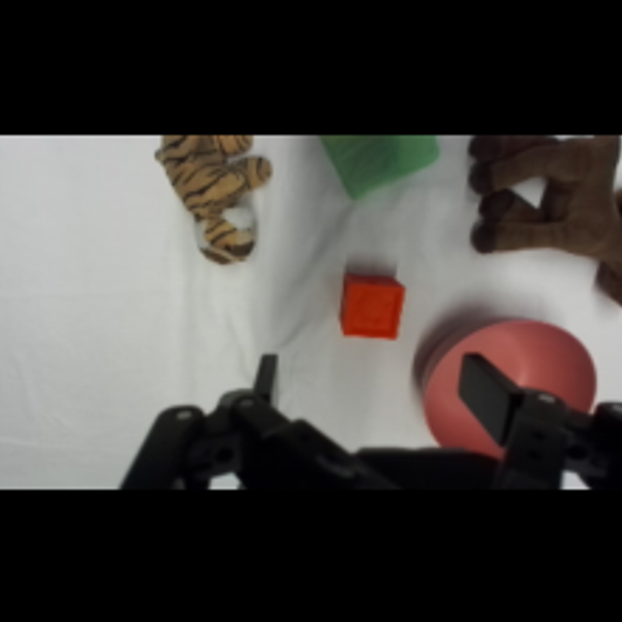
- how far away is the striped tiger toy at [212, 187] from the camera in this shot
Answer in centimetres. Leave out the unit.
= 30.1
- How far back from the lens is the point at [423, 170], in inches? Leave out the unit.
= 14.0
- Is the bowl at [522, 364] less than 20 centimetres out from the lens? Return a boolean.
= False
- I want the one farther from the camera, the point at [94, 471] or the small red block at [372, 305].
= point at [94, 471]
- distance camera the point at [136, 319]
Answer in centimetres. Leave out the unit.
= 40.4
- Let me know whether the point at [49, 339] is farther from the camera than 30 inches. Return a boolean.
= False
